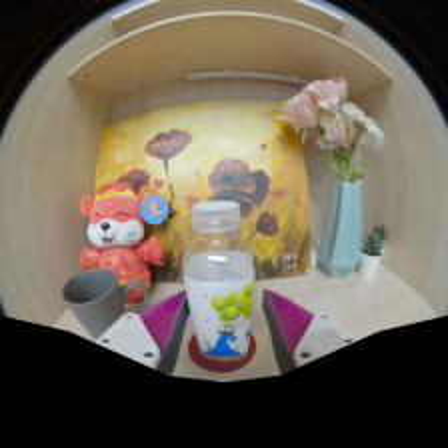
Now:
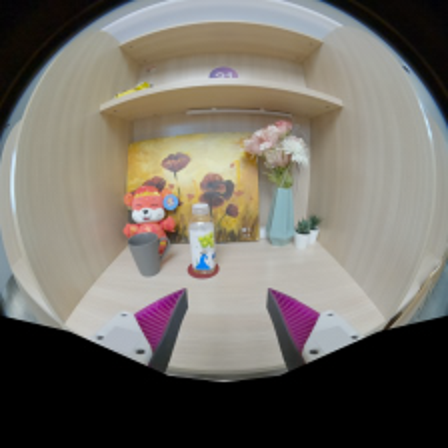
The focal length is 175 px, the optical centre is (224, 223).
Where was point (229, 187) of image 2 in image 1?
[260, 182]
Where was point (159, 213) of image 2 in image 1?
[131, 229]
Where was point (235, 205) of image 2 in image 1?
[272, 213]
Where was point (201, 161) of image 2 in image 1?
[209, 140]
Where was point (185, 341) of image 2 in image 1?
out of view
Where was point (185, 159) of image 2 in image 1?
[182, 137]
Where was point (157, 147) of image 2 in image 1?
[140, 125]
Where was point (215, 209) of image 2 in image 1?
hidden
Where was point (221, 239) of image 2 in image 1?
hidden
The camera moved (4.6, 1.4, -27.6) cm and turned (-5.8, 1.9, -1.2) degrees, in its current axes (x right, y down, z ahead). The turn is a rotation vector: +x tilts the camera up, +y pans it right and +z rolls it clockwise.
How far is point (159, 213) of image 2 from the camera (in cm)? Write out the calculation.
Same point in image 1: (131, 229)
Lens distortion: too large to triangulate
Depth ≈ 52.9 cm
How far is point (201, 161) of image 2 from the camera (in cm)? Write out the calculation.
Same point in image 1: (209, 140)
Lens distortion: too large to triangulate
Depth ≈ 58.9 cm
